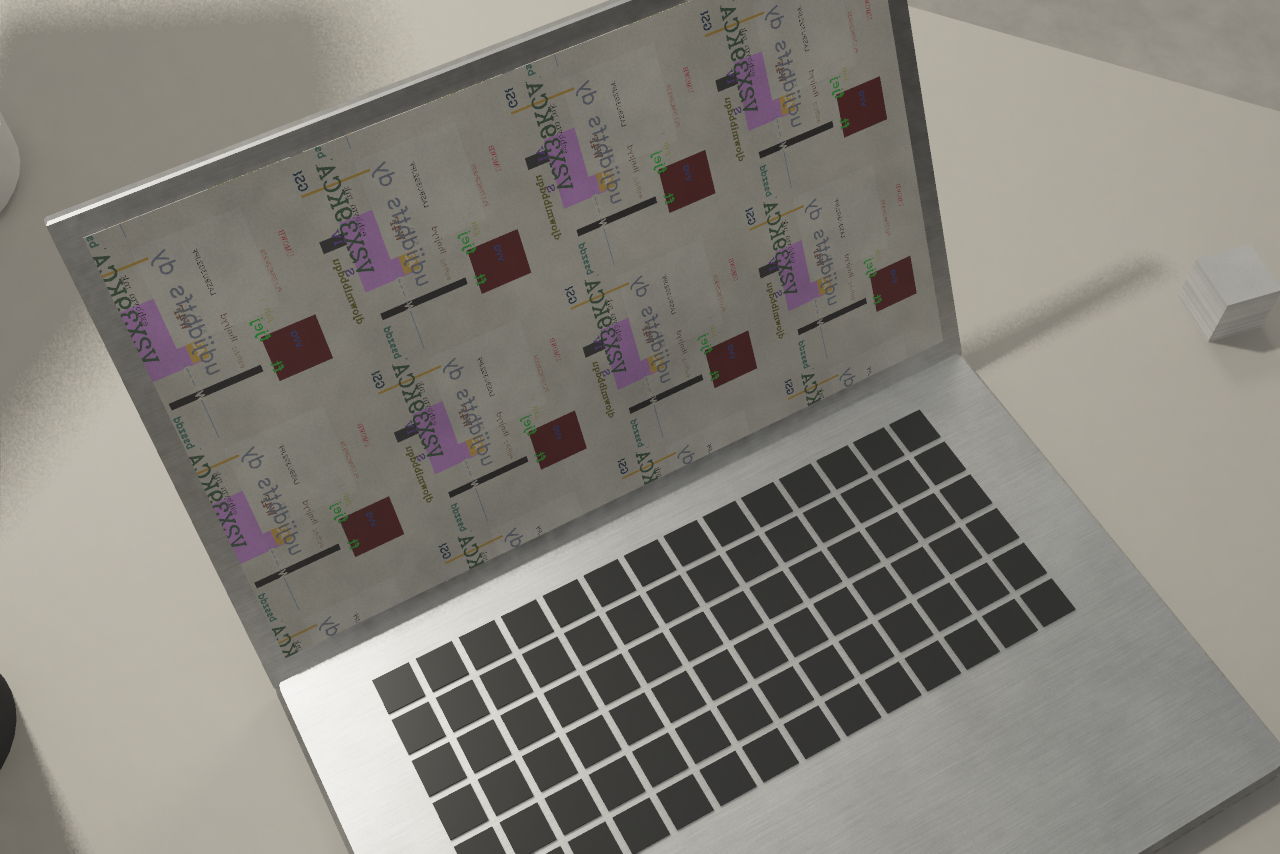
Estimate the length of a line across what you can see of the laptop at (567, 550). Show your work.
Real span ≈ 33.2 cm
Edge pixels: (276, 691), (965, 359)
Span in the image = √((965 - 276)² + (691 - 359)²) = 765 px
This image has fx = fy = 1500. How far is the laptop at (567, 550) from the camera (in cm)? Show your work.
Depth = focal length × real span / span in the image = 1500 × 33.2 / 765 = 65.1 cm
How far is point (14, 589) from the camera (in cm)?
63.0
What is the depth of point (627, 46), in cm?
55.3
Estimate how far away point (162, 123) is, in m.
0.773
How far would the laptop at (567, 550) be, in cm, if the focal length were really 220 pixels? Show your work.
Depth = focal length × real span / span in the image = 220 × 33.2 / 765 = 9.5 cm
